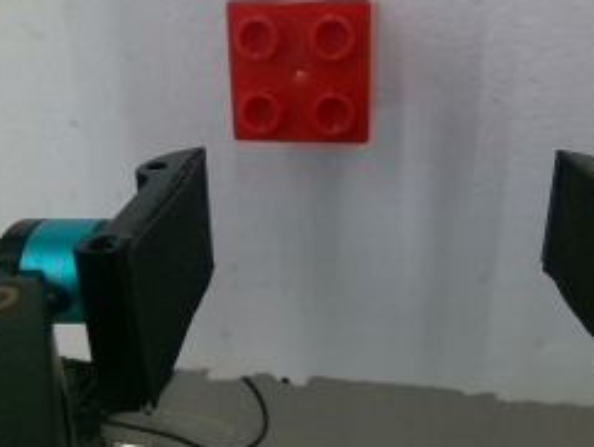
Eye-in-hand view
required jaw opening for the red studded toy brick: 30 millimeters
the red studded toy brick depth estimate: 114 millimeters
